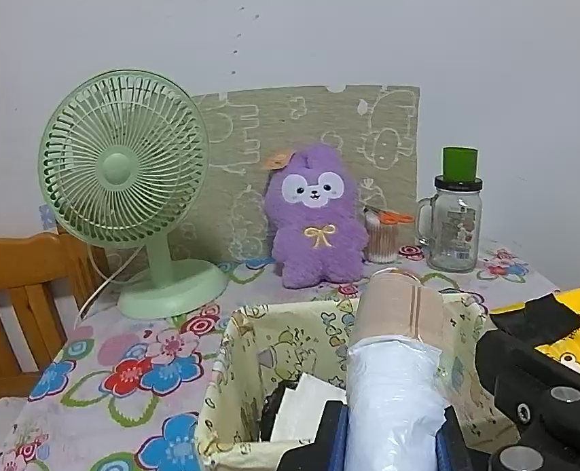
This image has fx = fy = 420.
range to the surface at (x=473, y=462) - 7.4 centimeters
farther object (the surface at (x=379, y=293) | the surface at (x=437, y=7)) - the surface at (x=437, y=7)
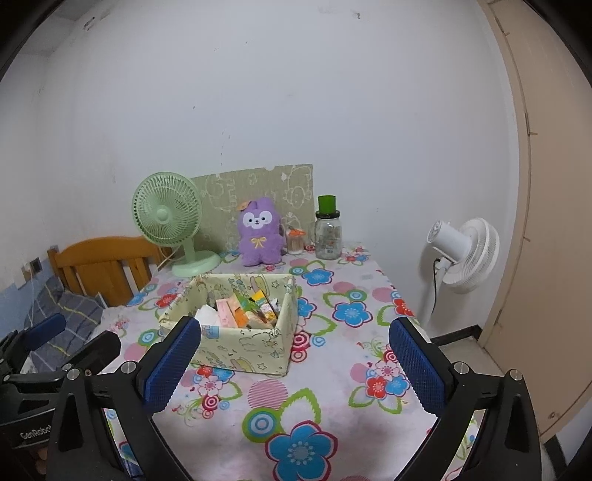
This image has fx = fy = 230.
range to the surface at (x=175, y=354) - 7.8 centimeters
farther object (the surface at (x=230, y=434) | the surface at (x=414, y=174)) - the surface at (x=414, y=174)
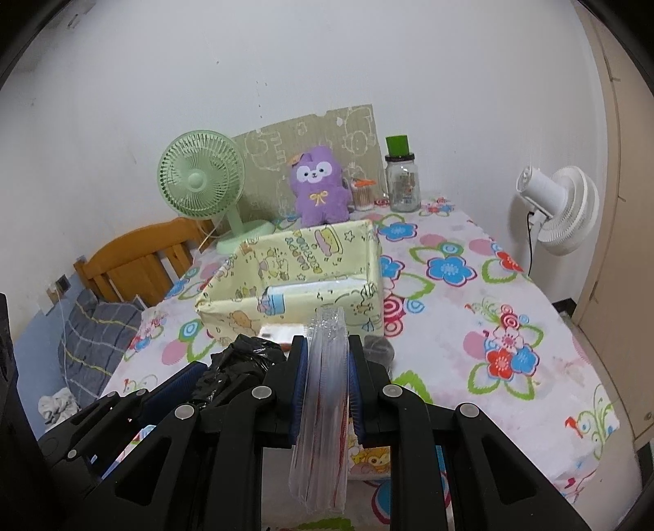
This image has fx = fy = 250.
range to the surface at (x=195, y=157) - 43.8 centimeters
